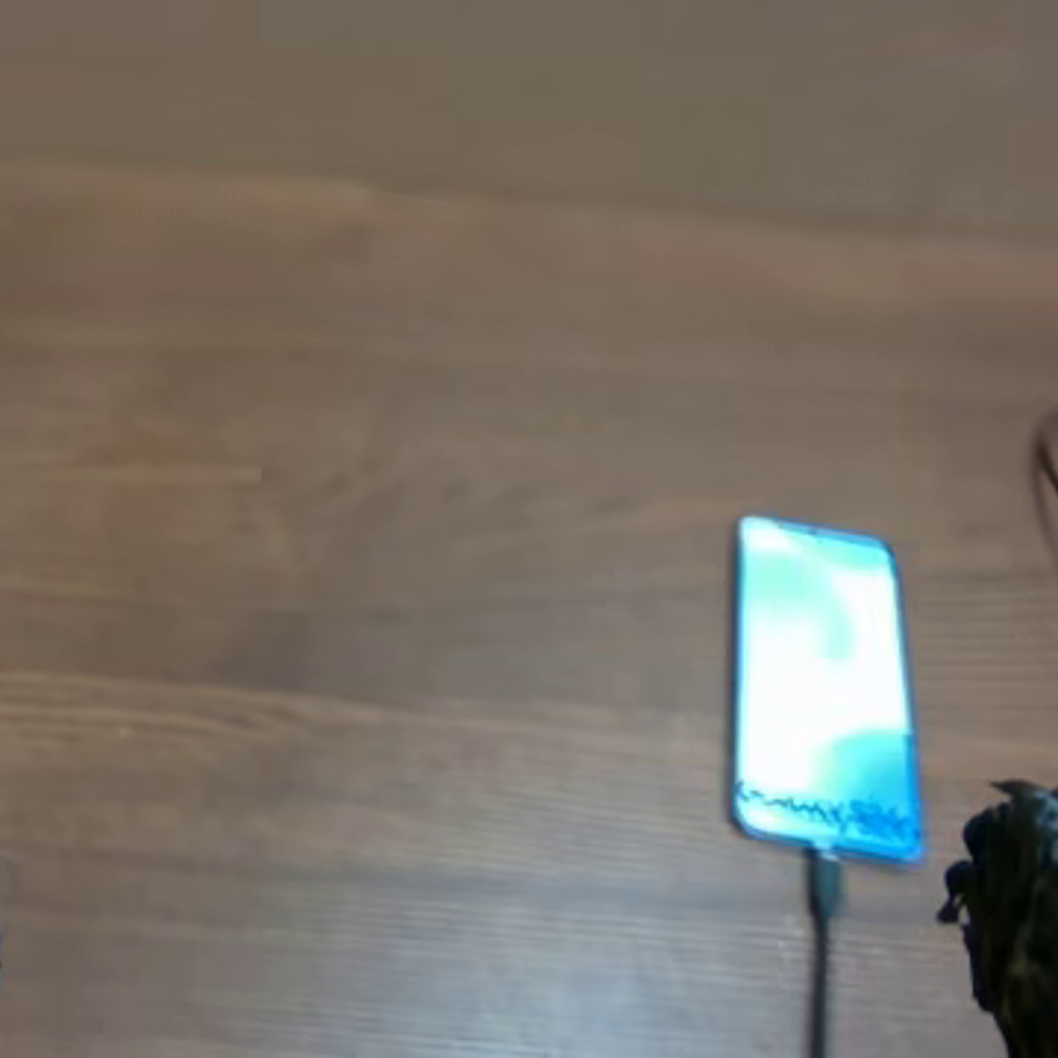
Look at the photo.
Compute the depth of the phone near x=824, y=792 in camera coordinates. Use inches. 15 in
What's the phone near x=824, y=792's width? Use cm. 8 cm
